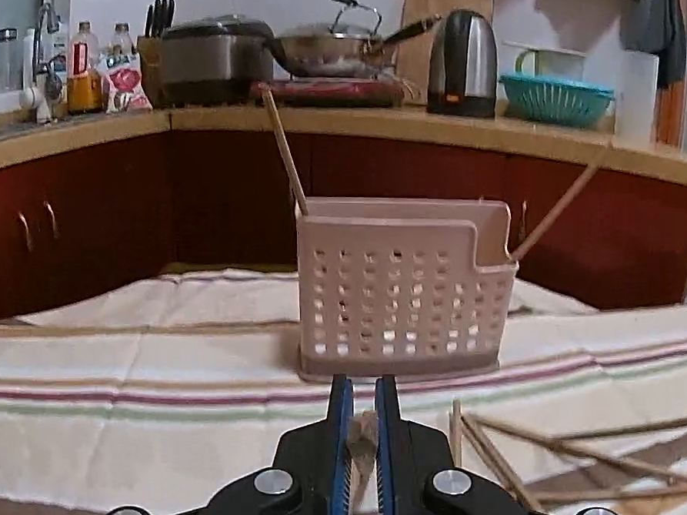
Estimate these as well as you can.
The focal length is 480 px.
[request] is the kettle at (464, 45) left or right of the striped cloth at (152, 392) in this picture?
[reply] right
[request] To reach where the kettle sits, must the pink perforated basket at (404, 285) move closer to the camera or farther from the camera?
[reply] farther
[request] The kettle is the goal; which way does the striped cloth at (152, 392) move relative to the camera: farther or closer?
[reply] farther
[request] Horizontal position check: is the pink perforated basket at (404, 285) right or left of the striped cloth at (152, 392) in the image?
[reply] right
[request] Does the pink perforated basket at (404, 285) measure under 80mm across? (yes/no)
[reply] no
[request] When the pink perforated basket at (404, 285) is moved to the kettle, is the motion up or down in the image?
[reply] up
[request] To bring the striped cloth at (152, 392) over to the pink perforated basket at (404, 285), does the robot need to move it down or up in the image?
[reply] up
